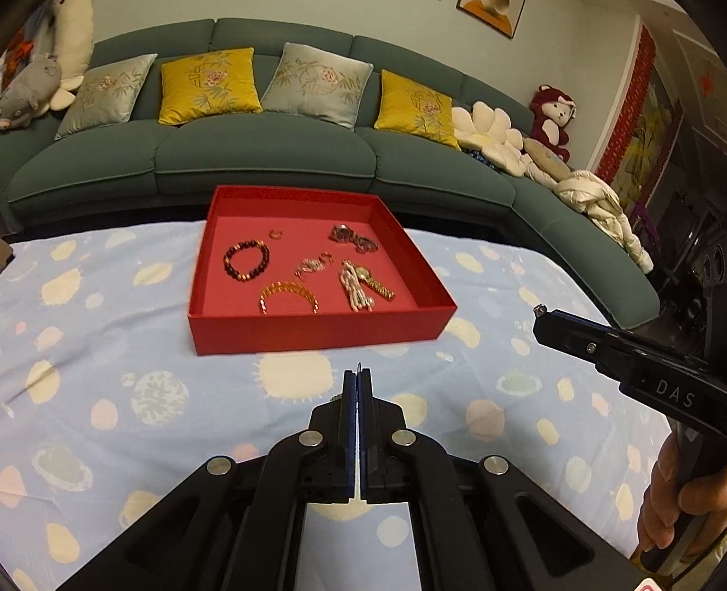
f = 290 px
Input: Which is the far one, pixel (360, 250) or pixel (387, 70)?
Output: Probably pixel (387, 70).
Input: Is pixel (258, 219) set back farther from the camera than pixel (195, 293)? Return a boolean.
Output: True
Input: What's the distance from my viewpoint to pixel (545, 89)?
Output: 1.458 metres.
Input: Compute the depth of pixel (359, 242) in camera coordinates.
Output: About 0.395 metres.
Input: If I'm looking through this camera, how far away is pixel (200, 248)?
Output: 0.242 metres.
Input: How far do you reckon pixel (387, 70) is from pixel (195, 293)?
Output: I'd say 1.540 metres.
Input: Distance between pixel (258, 219) and pixel (360, 250) please
Output: Around 0.152 metres.
